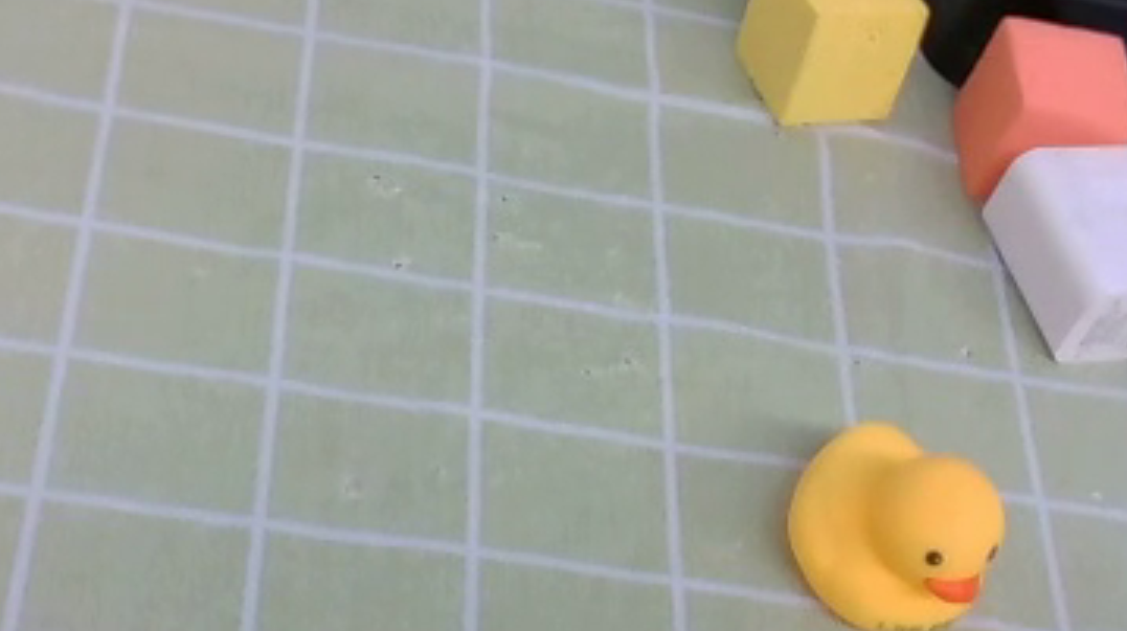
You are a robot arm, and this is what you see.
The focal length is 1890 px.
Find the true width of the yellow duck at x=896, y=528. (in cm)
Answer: 4.8 centimetres
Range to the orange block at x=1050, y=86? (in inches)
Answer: 20.2 inches
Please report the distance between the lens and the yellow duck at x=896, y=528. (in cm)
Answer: 41.3 centimetres
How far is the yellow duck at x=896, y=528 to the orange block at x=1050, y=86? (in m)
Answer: 0.168 metres
